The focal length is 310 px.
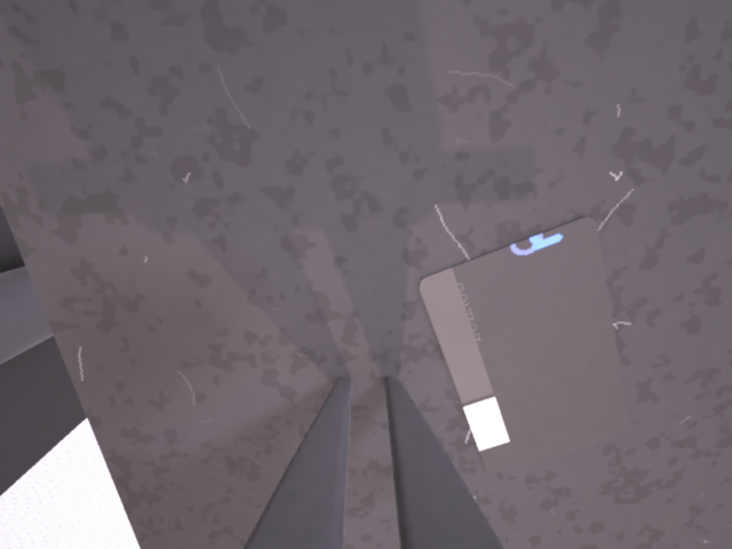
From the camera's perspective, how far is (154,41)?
0.248 ft

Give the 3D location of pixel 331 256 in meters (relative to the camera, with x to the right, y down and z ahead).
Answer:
(-0.010, -0.005, 0.093)

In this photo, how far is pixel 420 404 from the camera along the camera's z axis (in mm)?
111

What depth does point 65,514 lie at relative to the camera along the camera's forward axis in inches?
44.92

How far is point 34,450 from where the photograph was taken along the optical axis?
1.386 feet

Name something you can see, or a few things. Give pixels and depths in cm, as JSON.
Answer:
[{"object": "card", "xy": [532, 345], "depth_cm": 10.3}]

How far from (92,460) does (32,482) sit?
9.78 inches

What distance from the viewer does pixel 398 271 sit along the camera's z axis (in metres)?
0.095

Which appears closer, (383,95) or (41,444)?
(383,95)

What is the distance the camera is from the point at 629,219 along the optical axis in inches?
3.59

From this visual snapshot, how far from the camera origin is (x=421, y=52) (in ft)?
0.253

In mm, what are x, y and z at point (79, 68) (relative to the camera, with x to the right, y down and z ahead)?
(-70, -51, 77)

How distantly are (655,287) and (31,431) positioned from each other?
0.659 metres

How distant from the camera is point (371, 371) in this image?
106 mm

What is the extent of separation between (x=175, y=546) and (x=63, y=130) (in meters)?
0.160

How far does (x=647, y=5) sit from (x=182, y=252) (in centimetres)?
13.5
